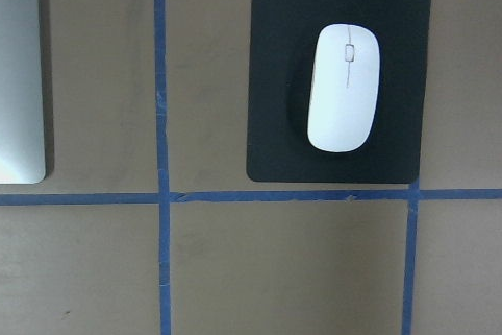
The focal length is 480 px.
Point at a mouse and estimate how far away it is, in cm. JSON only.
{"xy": [347, 58], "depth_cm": 42.0}
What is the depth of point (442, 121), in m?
0.455
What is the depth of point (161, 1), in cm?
42.9
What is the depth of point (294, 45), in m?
0.439
